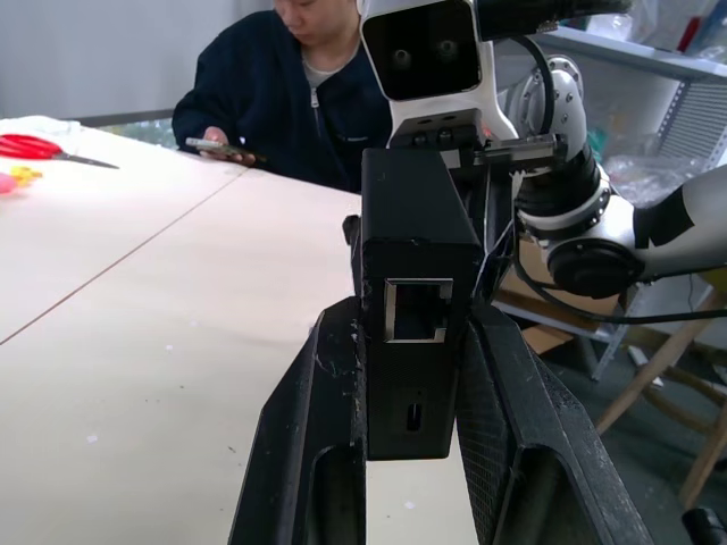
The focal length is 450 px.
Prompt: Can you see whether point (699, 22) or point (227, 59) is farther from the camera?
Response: Point (699, 22).

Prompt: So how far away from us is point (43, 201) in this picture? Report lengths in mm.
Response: 500 millimetres.

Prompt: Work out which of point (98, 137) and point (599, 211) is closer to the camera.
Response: Point (599, 211).

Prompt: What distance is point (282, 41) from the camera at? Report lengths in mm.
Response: 882 millimetres.

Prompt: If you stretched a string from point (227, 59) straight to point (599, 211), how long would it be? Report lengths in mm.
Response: 843 millimetres.

